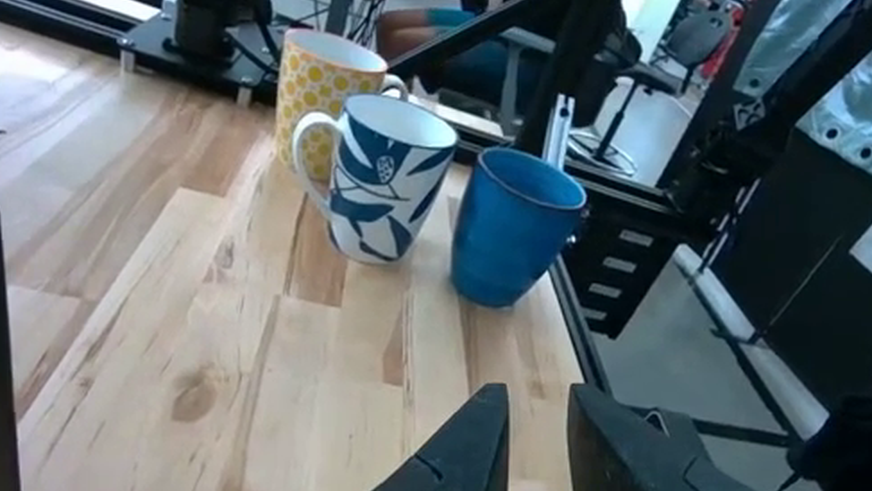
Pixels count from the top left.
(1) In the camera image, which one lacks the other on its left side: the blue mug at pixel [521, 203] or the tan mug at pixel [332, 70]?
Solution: the tan mug
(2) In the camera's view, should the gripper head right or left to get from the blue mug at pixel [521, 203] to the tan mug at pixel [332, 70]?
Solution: left
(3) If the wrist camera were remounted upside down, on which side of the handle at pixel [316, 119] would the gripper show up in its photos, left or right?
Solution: left
